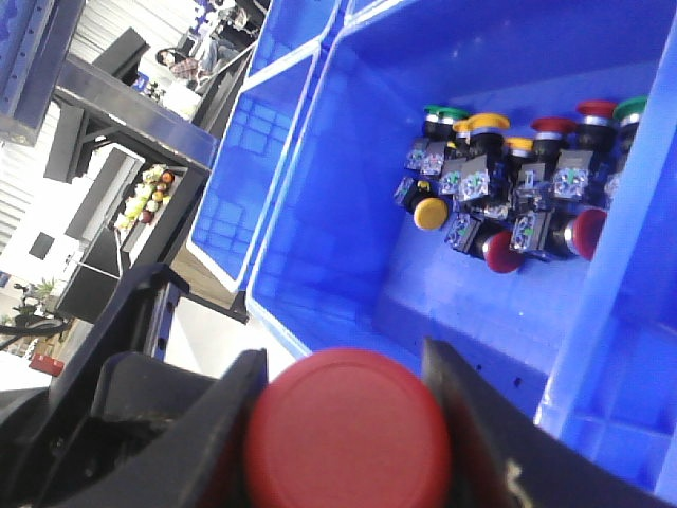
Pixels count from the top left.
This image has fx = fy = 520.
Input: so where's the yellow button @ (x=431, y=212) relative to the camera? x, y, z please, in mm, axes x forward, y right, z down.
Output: (559, 103, -32)
